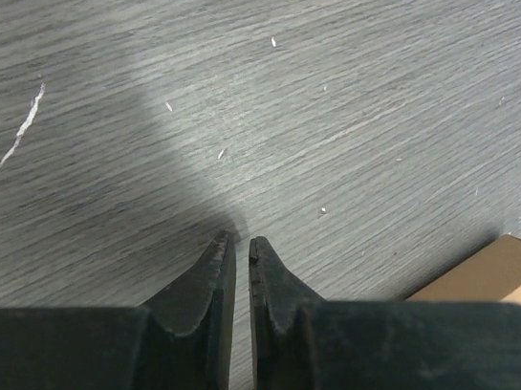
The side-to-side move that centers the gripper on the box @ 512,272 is 143 mm to the right.
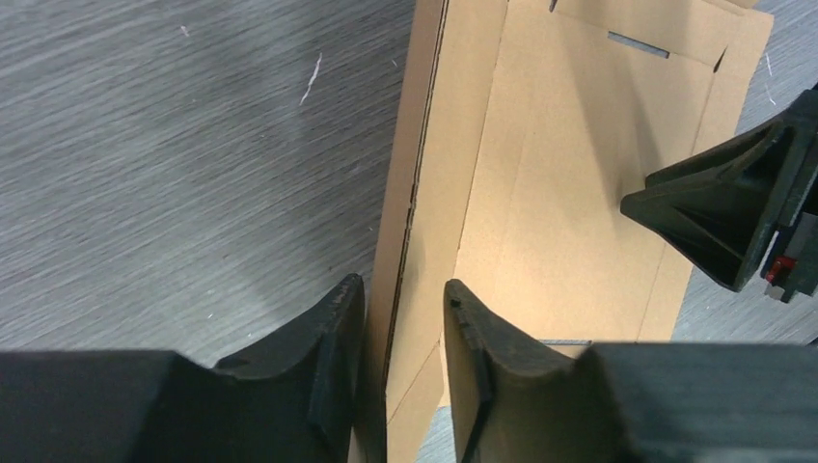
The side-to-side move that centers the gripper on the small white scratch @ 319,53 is 40 mm to the left.
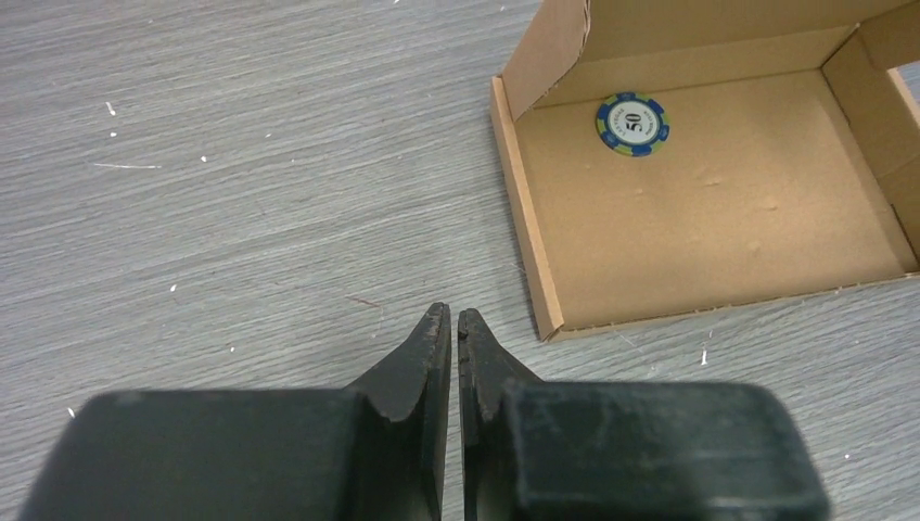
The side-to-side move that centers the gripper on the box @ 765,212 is 163 mm to the right.
